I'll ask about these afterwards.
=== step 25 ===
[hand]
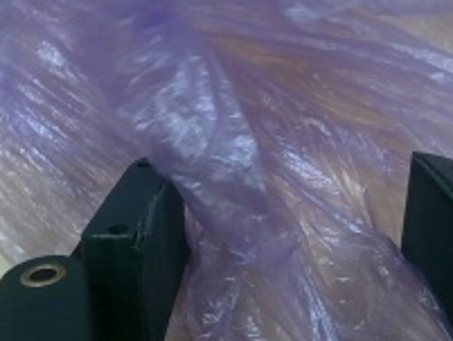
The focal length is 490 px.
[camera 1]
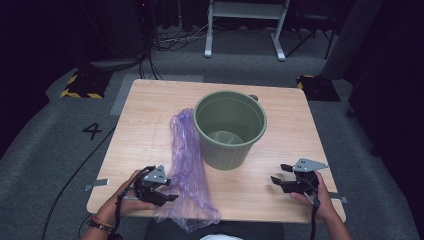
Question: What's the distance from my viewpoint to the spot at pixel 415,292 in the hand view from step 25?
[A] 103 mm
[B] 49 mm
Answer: A

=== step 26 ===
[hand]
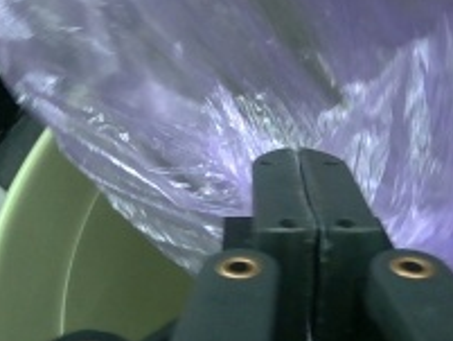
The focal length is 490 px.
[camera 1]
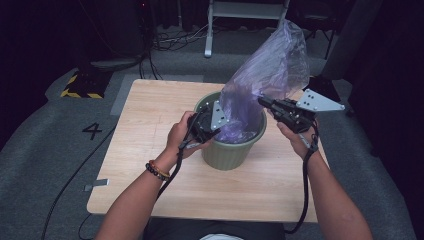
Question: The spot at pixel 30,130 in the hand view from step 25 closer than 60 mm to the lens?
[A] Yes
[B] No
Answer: B

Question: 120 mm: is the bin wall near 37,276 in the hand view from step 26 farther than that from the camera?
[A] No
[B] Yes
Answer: B

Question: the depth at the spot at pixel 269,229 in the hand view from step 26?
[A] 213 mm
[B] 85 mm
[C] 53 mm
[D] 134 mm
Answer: B

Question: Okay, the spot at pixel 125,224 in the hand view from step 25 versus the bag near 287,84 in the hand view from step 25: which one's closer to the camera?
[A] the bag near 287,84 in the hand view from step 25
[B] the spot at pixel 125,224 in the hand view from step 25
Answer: B

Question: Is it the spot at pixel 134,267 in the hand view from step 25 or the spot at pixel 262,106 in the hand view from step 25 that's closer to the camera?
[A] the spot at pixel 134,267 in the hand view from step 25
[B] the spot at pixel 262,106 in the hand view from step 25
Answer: A

